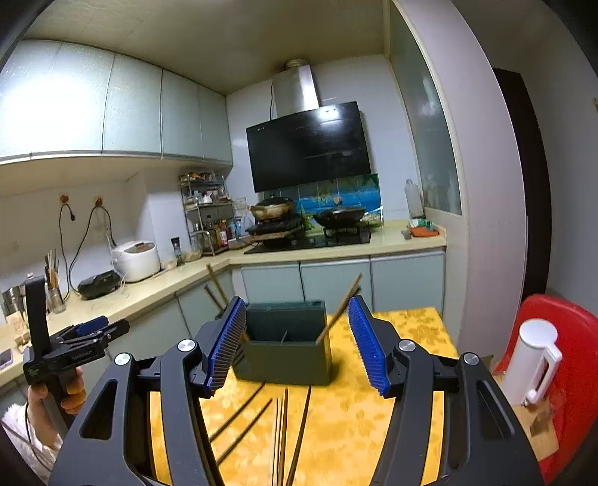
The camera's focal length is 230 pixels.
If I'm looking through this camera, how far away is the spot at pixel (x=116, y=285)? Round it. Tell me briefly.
Depth: 93cm.
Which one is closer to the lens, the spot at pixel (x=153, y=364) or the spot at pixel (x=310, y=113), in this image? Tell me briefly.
The spot at pixel (x=153, y=364), by the look of it.
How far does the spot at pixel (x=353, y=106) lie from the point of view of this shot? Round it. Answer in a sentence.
Its depth is about 131cm.
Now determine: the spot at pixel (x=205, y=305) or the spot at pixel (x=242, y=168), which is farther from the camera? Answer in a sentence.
The spot at pixel (x=242, y=168) is more distant.
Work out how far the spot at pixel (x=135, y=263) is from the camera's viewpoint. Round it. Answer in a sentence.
The depth is 101cm.
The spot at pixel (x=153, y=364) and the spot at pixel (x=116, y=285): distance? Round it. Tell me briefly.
Roughly 126cm.
